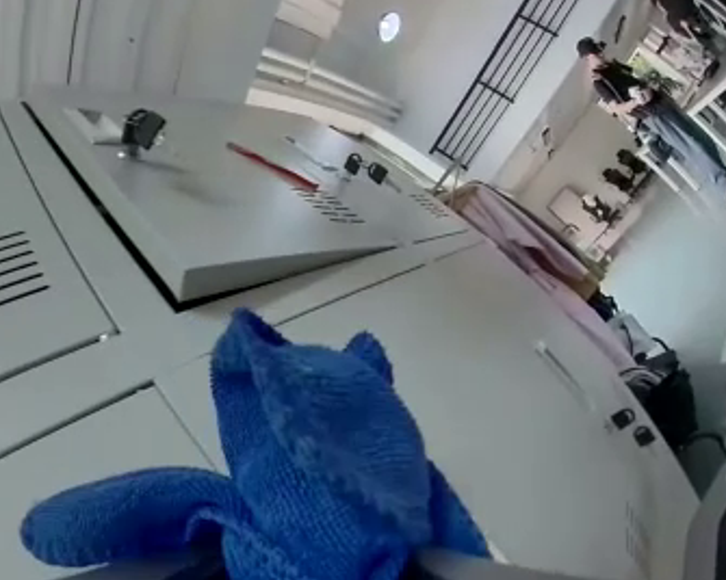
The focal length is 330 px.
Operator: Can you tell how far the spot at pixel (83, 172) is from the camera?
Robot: 7.3 inches
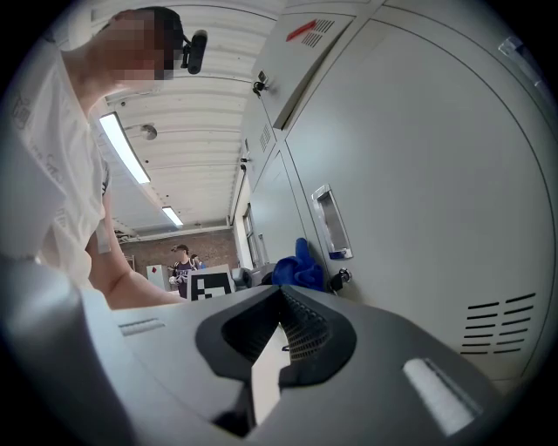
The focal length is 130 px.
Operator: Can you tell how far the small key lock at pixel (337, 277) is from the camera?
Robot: 6.0 inches
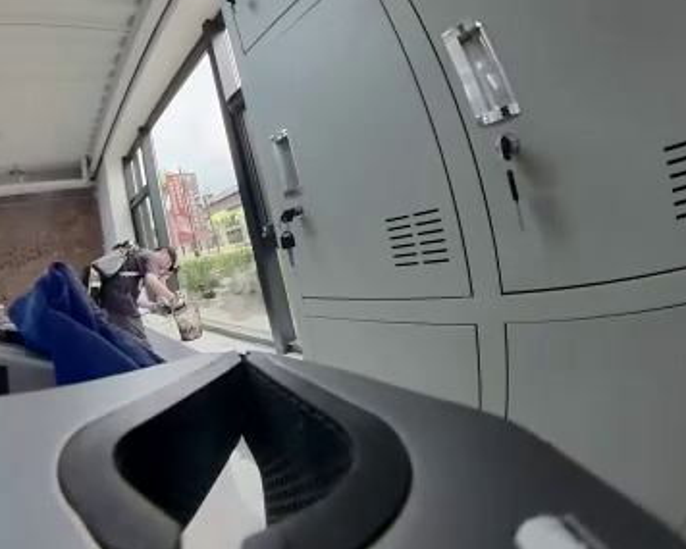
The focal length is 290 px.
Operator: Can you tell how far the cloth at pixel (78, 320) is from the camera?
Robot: 4.4 inches
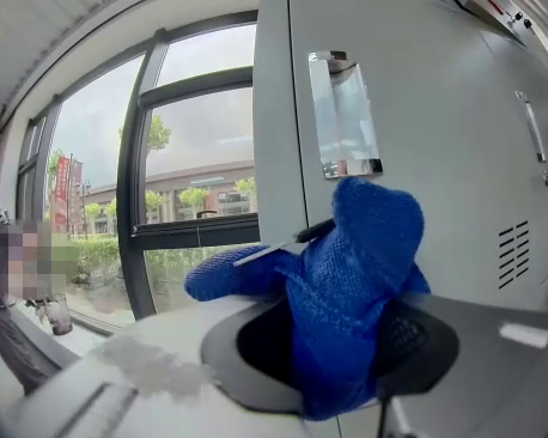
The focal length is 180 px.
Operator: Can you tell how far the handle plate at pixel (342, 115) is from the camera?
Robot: 4.2 inches
